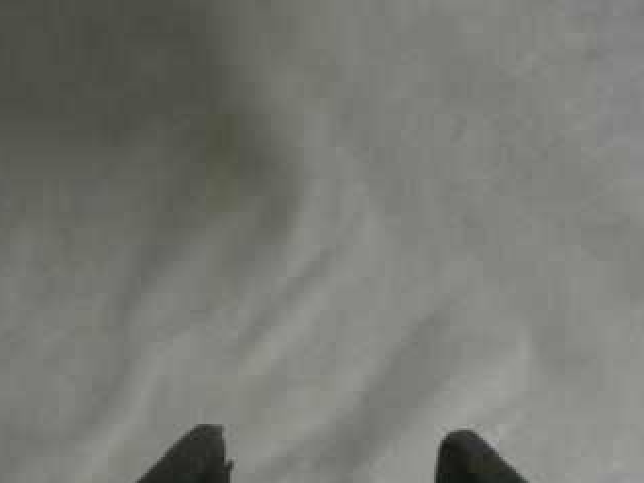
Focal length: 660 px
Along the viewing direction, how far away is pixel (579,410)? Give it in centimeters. Pixel (579,410) sits about 14.7 centimeters away.
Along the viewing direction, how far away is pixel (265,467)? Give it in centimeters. Pixel (265,467) sits about 17.9 centimeters away.
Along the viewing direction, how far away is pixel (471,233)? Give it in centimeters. Pixel (471,233) sits about 13.7 centimeters away.
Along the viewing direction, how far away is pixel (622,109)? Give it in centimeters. Pixel (622,109) sits about 12.0 centimeters away.
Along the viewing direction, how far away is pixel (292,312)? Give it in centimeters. Pixel (292,312) sits about 15.7 centimeters away.
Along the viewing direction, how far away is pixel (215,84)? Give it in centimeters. Pixel (215,84) sits about 13.9 centimeters away.
